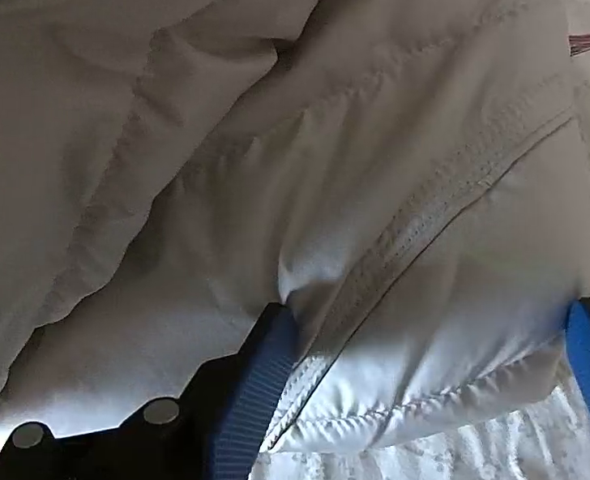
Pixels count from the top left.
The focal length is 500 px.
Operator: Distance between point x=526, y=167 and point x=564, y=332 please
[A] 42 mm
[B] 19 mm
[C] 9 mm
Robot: A
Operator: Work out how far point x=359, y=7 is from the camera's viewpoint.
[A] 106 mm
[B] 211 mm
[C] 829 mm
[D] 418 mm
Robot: A
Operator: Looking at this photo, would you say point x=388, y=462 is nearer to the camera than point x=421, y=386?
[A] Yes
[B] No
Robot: B
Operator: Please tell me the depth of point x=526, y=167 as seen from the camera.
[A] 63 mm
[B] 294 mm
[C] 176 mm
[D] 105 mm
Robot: D
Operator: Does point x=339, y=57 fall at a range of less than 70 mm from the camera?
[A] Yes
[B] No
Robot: B
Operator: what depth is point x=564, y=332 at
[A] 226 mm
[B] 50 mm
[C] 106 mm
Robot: C
